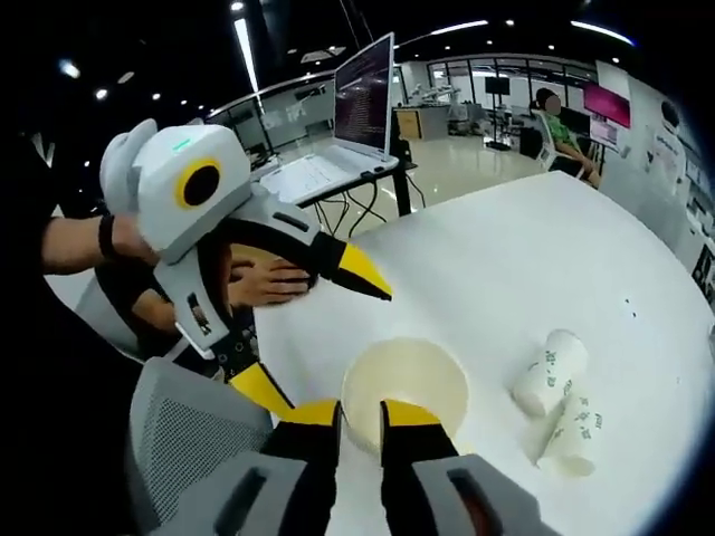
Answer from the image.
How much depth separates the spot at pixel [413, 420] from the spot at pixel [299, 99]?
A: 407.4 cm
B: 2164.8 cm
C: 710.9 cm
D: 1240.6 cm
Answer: A
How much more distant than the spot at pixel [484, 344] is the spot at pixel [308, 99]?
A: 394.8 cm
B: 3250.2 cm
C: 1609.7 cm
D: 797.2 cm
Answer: A
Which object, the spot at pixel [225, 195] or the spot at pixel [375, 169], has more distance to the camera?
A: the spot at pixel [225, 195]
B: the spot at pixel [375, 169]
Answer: B
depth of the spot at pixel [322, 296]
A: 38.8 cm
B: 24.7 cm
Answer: A
